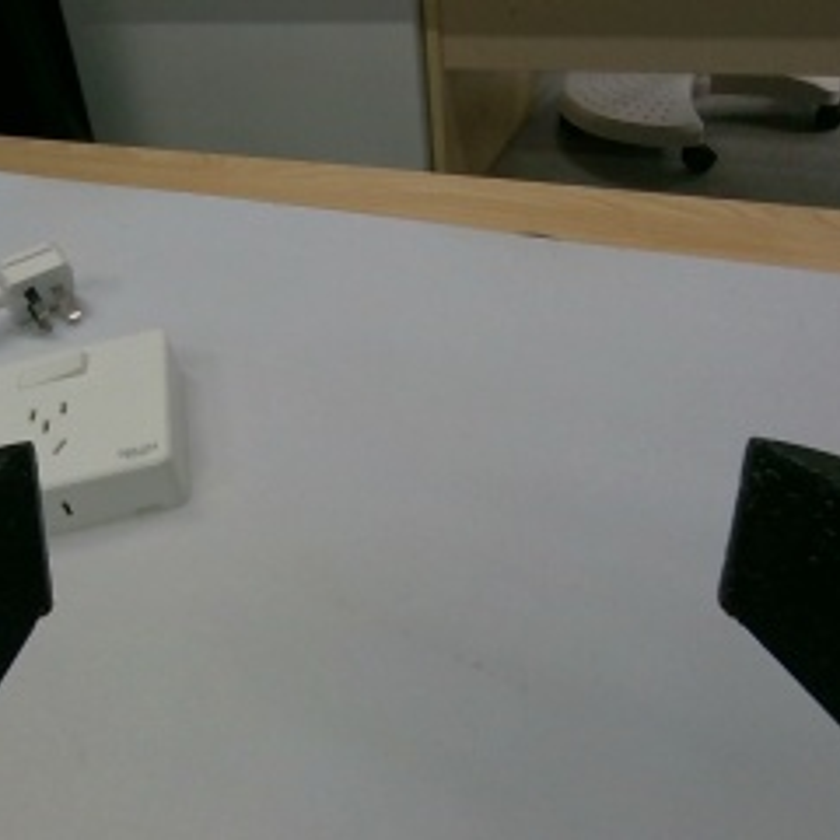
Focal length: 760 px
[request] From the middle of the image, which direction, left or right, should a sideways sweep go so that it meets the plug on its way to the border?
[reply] left
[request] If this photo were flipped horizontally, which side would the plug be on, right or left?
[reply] right
